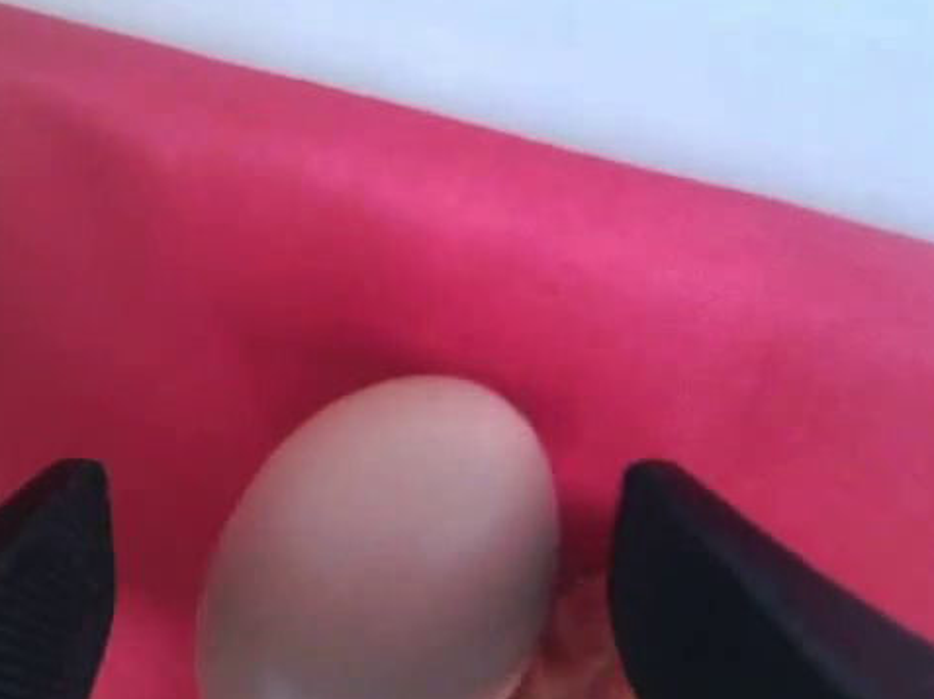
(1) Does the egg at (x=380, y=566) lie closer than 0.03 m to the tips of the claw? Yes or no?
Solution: yes
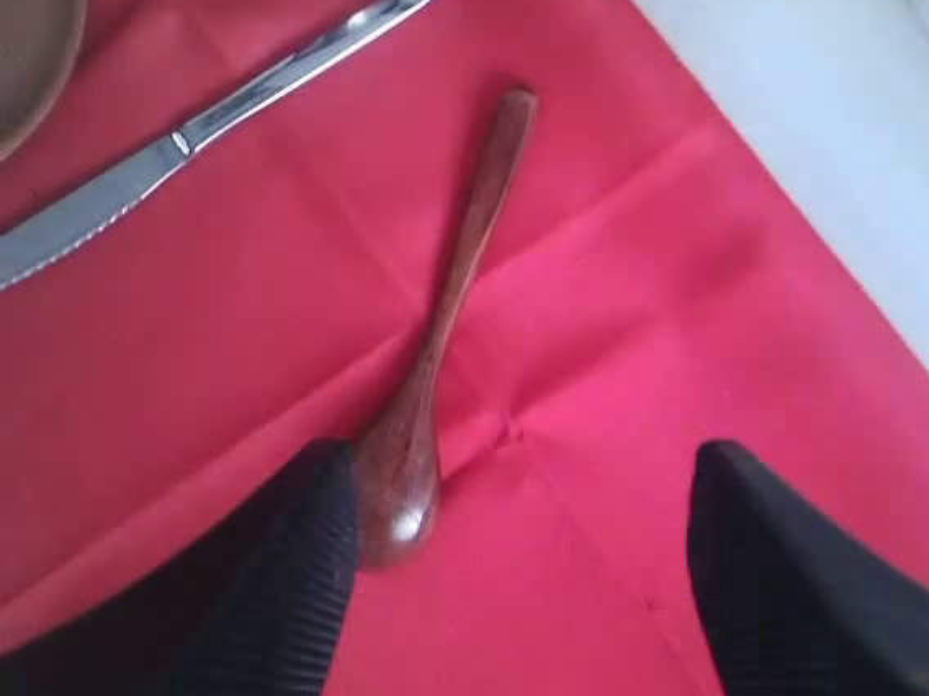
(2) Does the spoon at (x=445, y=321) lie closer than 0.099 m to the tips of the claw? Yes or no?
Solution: no
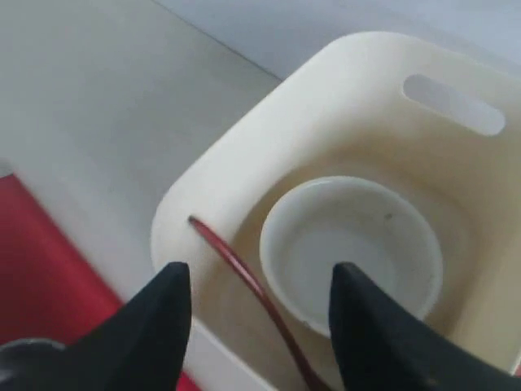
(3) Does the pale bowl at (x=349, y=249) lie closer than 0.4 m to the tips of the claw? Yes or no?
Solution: yes
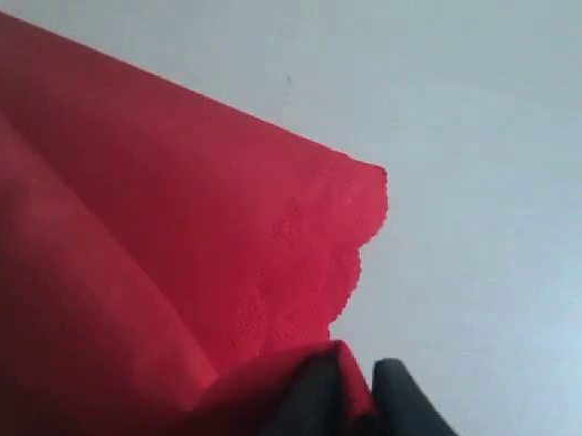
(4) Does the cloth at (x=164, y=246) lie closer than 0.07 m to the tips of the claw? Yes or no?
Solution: no
